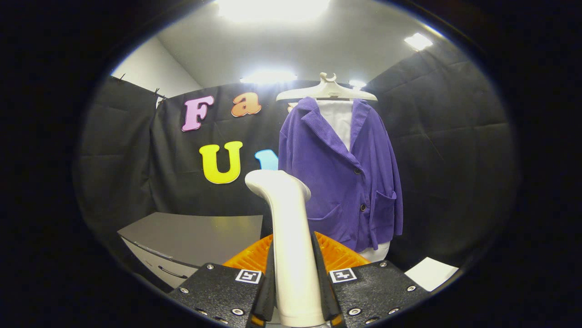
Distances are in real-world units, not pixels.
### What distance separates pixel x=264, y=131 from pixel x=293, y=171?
Roughly 66.7 cm

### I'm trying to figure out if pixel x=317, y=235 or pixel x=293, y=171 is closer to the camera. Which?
Pixel x=317, y=235

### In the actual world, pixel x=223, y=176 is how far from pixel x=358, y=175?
Roughly 81.3 cm

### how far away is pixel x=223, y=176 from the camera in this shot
Roughly 89.3 cm

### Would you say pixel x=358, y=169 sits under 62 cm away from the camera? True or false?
True

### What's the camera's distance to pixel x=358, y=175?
Roughly 40.1 cm

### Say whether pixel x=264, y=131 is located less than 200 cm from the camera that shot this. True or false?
True

